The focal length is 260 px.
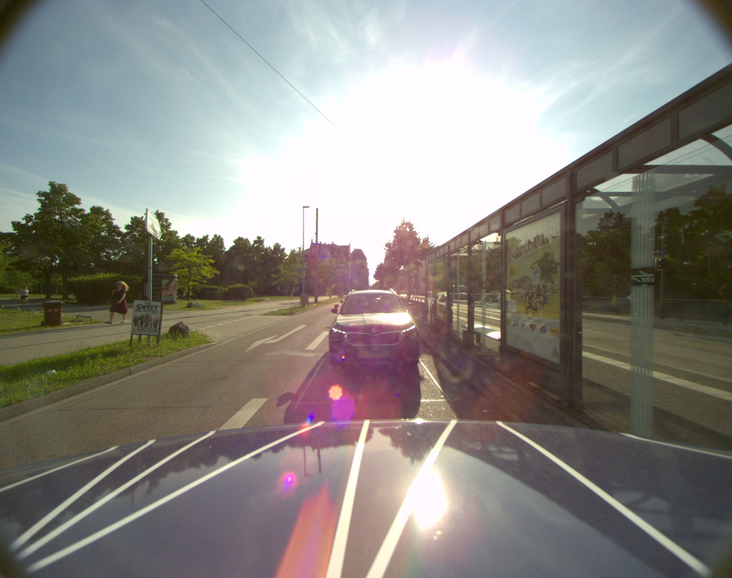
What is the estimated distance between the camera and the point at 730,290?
18450mm

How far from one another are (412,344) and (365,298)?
1982 millimetres

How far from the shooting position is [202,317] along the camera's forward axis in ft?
46.6

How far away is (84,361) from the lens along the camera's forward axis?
552 cm

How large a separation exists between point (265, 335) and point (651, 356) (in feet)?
32.9

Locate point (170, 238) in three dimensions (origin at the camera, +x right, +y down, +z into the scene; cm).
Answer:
(-3068, -832, 3999)

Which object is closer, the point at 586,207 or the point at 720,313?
the point at 586,207

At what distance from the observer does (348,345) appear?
4418 millimetres

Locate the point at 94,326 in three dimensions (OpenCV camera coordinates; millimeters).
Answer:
(-11007, 1384, 10365)

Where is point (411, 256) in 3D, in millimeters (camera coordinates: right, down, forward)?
(2989, -2402, 17389)

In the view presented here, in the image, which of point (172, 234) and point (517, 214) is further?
point (172, 234)

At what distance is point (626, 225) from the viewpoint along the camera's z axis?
3.91 meters

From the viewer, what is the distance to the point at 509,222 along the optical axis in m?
3.76

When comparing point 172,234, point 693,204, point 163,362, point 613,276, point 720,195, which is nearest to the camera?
point 720,195

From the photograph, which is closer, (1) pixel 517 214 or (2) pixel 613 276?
(1) pixel 517 214

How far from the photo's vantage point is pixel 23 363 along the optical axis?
218 inches

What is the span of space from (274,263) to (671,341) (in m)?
58.9

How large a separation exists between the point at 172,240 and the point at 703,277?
6100 centimetres

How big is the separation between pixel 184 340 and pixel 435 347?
7360 mm

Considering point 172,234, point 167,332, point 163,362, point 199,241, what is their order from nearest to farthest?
point 163,362 → point 167,332 → point 172,234 → point 199,241

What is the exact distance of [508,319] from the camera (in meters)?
3.83

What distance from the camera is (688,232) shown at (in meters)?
18.9

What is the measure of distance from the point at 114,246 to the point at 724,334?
52.8 meters
